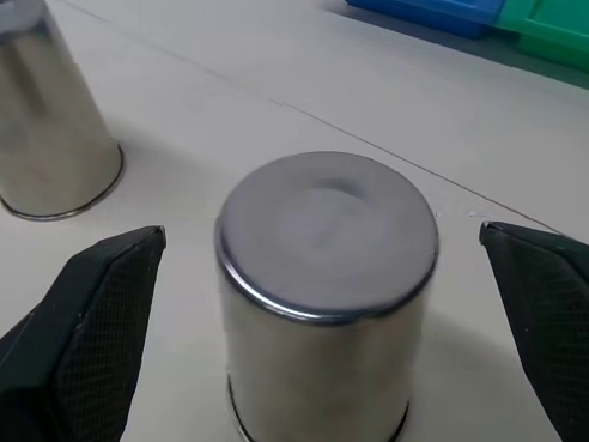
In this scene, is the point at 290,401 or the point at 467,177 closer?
the point at 290,401

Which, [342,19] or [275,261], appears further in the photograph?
[342,19]

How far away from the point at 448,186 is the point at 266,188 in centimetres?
13.0

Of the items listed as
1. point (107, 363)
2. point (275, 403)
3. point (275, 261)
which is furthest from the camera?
point (275, 403)

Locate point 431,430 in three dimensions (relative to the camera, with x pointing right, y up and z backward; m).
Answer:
(0.039, -0.059, -0.138)

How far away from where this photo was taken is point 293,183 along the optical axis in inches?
4.07

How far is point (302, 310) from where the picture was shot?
87mm

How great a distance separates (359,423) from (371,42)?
0.235 meters

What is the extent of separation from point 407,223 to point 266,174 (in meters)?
0.032

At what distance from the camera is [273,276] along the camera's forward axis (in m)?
0.090

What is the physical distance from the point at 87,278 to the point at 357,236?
50 mm

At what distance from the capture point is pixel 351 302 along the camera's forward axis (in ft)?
0.285

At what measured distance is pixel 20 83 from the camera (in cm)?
15.8

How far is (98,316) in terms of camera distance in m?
0.068

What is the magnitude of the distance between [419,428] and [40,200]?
0.166 metres

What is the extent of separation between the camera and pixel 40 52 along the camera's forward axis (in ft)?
0.520

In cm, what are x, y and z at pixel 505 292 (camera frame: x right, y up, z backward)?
(4.3, -1.5, -9.8)

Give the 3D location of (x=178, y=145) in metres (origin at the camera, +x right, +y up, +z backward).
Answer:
(-0.057, 0.037, -0.228)

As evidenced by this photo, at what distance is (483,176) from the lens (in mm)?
213

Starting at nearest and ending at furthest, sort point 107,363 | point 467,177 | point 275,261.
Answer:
point 107,363
point 275,261
point 467,177

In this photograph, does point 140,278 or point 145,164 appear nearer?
point 140,278

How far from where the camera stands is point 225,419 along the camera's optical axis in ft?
0.470

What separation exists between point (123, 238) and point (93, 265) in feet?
0.059
